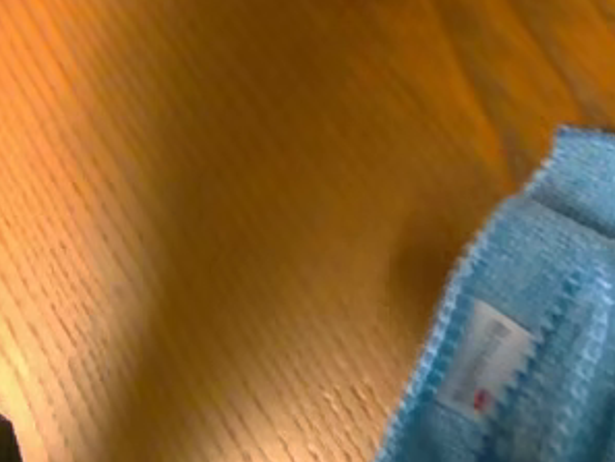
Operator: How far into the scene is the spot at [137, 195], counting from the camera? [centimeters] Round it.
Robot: It's about 18 centimeters away.
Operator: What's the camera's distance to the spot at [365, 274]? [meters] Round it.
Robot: 0.15 meters, roughly.
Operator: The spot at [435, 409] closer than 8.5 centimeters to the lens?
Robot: no
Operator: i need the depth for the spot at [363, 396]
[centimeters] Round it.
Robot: It's roughly 15 centimeters from the lens.
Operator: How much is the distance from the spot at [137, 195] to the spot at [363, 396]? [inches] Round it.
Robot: Straight line: 3 inches.
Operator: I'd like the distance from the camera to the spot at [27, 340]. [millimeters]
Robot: 184 millimeters from the camera.
